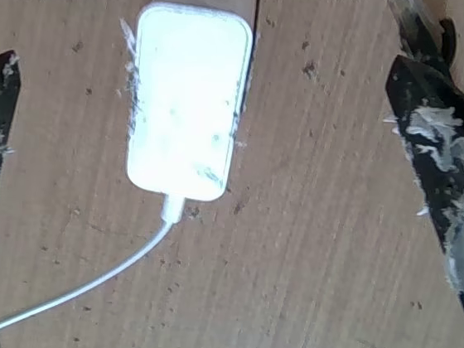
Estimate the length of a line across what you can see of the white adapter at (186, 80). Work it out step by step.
Physical size: about 2.7 cm
Opposite edges: (137, 75), (246, 87)
Size in the image = sqrt((246 - 137)^2 + (87 - 75)^2) = 110 px
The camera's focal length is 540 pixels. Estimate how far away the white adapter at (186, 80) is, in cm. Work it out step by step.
Depth = focal length * physical size / size in the image = 540 * 2.7 / 110 = 13.3 cm
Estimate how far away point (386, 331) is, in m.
0.201
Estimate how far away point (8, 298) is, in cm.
21.5
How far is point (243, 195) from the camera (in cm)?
19.8
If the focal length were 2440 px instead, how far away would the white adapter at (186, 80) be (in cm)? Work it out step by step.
Depth = focal length * physical size / size in the image = 2440 * 2.7 / 110 = 59.9 cm
